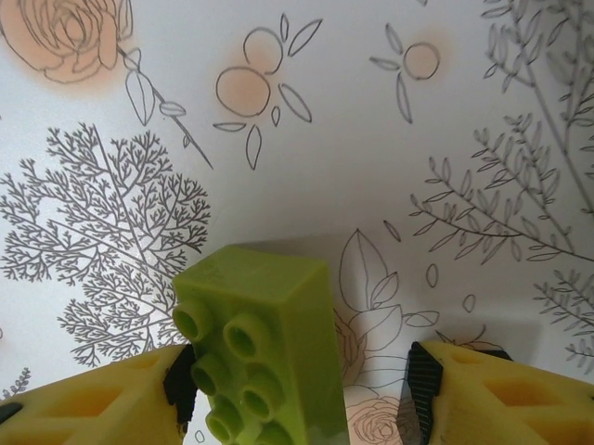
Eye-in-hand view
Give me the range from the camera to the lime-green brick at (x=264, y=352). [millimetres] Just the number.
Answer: 76
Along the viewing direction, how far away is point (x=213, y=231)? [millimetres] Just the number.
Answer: 97
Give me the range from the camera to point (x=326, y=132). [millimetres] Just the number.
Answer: 89
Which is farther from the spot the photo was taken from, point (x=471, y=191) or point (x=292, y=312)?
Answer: point (x=471, y=191)
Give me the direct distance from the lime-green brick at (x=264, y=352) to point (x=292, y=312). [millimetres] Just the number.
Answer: 10
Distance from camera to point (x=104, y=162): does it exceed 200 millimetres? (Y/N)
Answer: N
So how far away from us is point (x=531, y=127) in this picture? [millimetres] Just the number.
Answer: 90
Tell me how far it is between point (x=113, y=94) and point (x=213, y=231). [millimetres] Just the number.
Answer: 41
